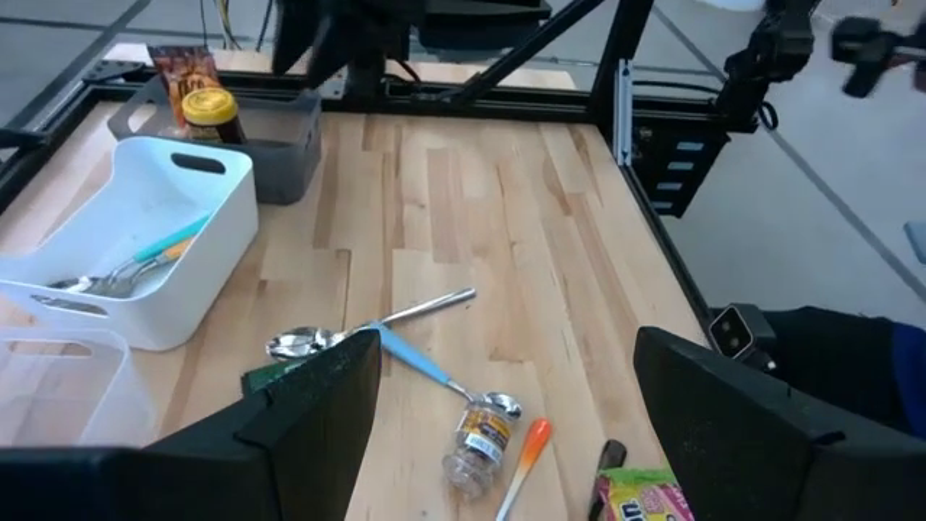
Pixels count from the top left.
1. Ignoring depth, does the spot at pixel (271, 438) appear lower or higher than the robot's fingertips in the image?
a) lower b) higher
a
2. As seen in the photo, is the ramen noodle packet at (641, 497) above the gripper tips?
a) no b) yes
a
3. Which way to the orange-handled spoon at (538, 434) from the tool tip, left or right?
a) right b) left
a
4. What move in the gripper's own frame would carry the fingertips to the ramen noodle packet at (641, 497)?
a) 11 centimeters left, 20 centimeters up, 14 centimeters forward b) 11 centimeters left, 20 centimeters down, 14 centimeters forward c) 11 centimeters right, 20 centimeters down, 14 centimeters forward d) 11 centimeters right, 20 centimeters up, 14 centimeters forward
c
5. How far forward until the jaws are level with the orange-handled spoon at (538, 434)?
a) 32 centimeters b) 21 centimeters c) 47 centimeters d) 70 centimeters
b
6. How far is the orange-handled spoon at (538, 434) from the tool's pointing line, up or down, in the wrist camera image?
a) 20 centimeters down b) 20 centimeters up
a
